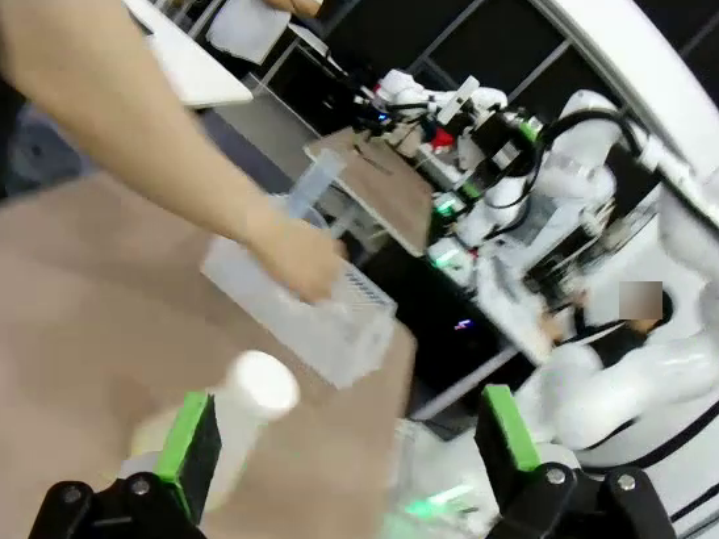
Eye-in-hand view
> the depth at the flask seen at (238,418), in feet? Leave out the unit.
1.1
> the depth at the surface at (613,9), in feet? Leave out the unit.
11.1
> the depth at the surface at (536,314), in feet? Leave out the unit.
7.7
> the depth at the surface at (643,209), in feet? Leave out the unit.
13.4
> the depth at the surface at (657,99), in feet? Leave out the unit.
11.9
